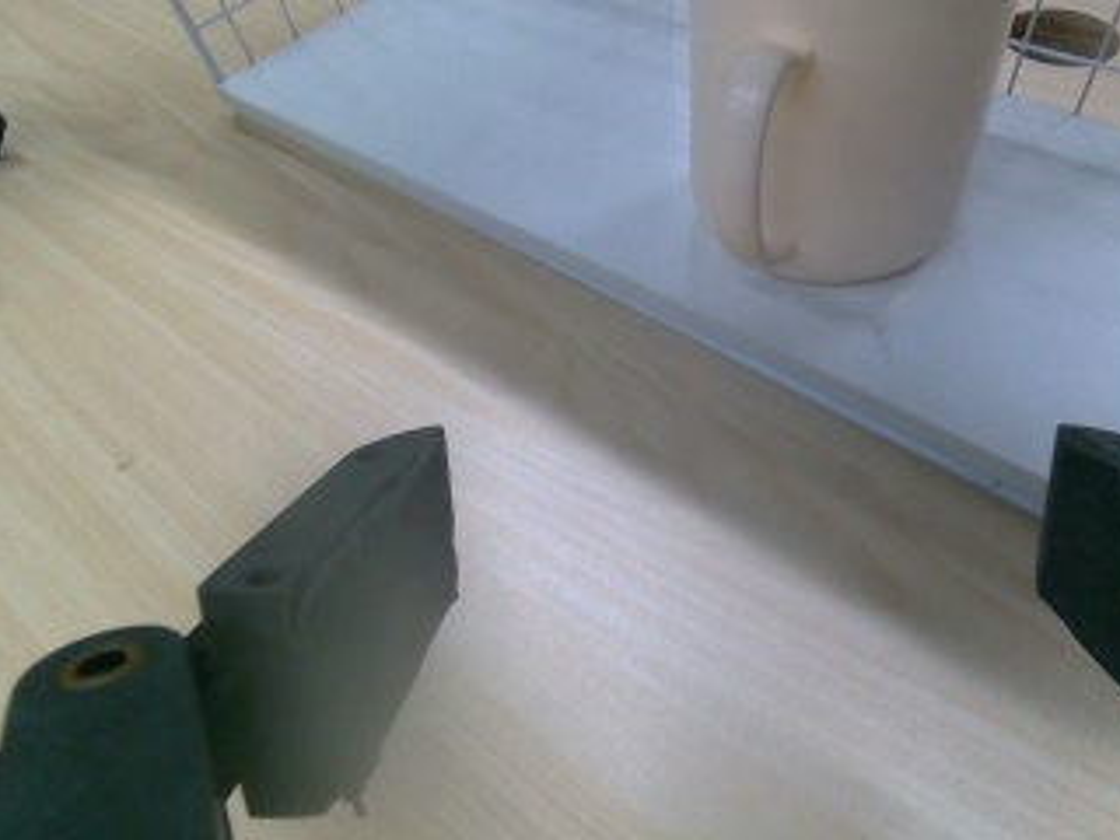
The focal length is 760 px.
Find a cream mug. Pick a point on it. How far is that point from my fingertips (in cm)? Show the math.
Where the fingertips would meet: at (737, 478), depth: about 11.2 cm
Cream mug: at (848, 131), depth: about 17.8 cm
Forward = object depth - fingertip depth = 17.8 - 11.2 = 6.6 cm
Right of the fingertips: about 3.2 cm
Down from the fingertips: about -7.7 cm
Total distance = sqrt(forward^2 + right^2 + down^2) = sqrt(6.6^2 + 3.2^2 + (-7.7)^2) = 10.6 cm
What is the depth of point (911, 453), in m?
0.208
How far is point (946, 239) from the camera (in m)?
0.233
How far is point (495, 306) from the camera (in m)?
0.252
